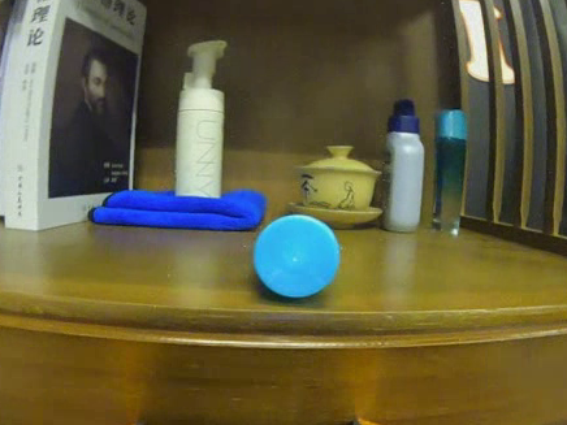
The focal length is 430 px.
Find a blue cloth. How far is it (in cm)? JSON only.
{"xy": [134, 208], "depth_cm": 33.9}
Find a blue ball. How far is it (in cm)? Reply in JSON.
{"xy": [297, 247], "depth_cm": 15.0}
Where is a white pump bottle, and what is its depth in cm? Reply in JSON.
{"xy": [198, 156], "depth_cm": 38.2}
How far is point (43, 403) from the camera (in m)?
0.14
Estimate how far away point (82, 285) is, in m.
0.16
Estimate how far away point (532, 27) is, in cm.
30.2
